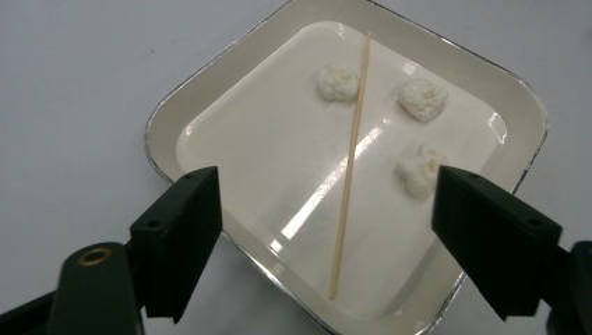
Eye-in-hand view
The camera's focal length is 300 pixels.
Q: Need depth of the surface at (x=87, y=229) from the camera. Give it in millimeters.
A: 140 millimeters
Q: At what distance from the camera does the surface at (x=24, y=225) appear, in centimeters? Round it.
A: 14 centimeters
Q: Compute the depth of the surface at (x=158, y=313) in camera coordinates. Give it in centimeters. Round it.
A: 7 centimeters
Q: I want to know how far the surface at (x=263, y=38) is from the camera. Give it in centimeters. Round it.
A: 17 centimeters
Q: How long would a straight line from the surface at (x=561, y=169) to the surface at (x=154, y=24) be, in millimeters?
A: 250 millimeters
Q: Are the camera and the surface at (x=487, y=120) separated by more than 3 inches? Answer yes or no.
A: yes
